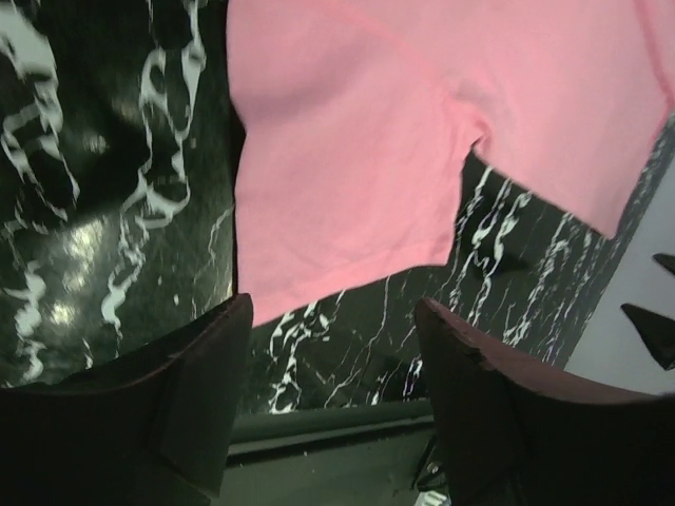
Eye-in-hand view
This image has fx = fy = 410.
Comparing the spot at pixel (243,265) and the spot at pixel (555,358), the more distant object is the spot at pixel (555,358).
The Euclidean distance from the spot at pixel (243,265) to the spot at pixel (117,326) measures 71 mm.
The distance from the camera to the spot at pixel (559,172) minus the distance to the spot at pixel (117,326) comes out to 221 mm.
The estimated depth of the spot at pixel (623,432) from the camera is 46 mm.
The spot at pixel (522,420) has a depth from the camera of 66 mm.
